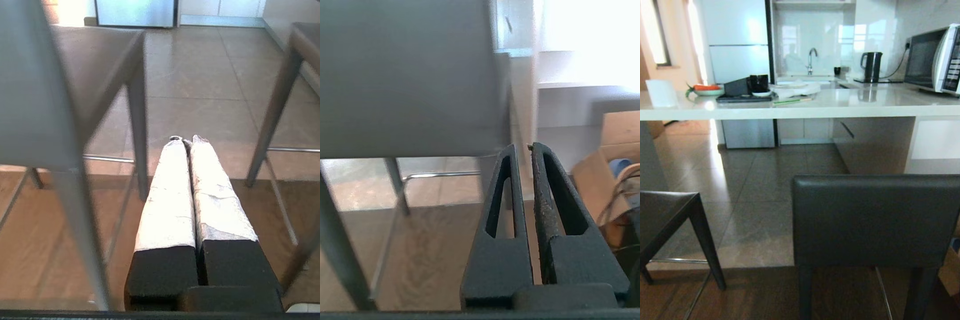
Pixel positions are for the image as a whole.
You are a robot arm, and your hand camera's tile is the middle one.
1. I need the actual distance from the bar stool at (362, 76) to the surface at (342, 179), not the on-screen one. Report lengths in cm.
Looks like 102.0 centimetres.
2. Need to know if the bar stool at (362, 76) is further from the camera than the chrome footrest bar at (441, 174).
No.
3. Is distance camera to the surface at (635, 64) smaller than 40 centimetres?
No.
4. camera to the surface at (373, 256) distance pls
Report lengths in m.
Estimated at 0.940 metres.
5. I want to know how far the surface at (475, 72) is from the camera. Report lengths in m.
It's 0.358 metres away.
